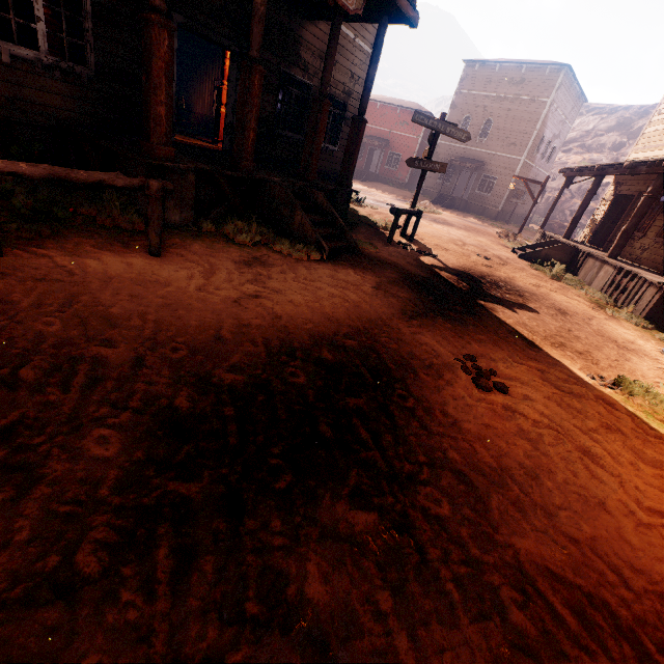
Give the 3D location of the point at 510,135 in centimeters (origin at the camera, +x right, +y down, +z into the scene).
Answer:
(1457, -1601, 2703)

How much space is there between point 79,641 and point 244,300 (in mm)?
3019

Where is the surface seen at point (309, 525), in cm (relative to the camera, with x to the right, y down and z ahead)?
(-12, 102, 175)

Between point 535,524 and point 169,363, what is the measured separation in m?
2.79

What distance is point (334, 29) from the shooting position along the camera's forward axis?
258 inches

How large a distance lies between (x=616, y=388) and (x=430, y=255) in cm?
551

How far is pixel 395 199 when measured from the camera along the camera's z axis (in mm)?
22547

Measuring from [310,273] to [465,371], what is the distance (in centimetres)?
281

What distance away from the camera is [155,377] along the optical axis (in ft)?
7.94

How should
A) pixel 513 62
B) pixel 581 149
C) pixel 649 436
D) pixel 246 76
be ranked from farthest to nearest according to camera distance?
1. pixel 581 149
2. pixel 513 62
3. pixel 246 76
4. pixel 649 436

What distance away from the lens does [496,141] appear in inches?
1095

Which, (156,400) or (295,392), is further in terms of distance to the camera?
(295,392)

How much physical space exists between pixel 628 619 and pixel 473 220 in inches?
1038

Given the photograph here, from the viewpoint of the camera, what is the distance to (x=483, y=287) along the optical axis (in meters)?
7.31

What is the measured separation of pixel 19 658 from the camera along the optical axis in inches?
44.1

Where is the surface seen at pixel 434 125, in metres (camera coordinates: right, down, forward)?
(2.79, -5.65, 9.05)

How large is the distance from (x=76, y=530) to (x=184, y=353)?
4.68 ft

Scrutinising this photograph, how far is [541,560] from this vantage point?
1914mm

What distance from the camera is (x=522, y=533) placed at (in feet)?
6.69

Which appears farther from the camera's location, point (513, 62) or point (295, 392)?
point (513, 62)

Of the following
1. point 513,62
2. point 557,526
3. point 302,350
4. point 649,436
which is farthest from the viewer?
point 513,62

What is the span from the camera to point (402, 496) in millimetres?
2051
